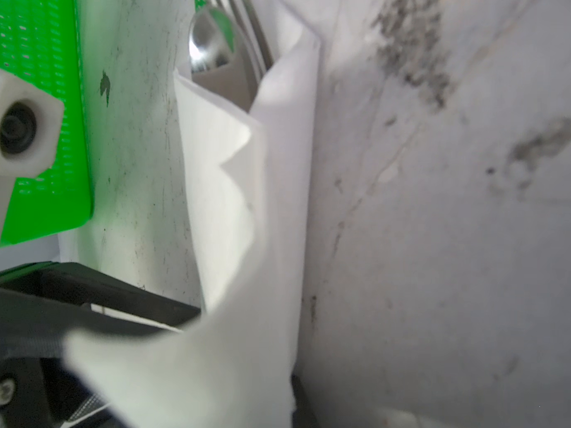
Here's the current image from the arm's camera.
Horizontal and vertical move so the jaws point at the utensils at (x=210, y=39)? 1.6 cm to the left, then 9.9 cm up
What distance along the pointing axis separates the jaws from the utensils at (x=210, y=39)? 4.3 cm
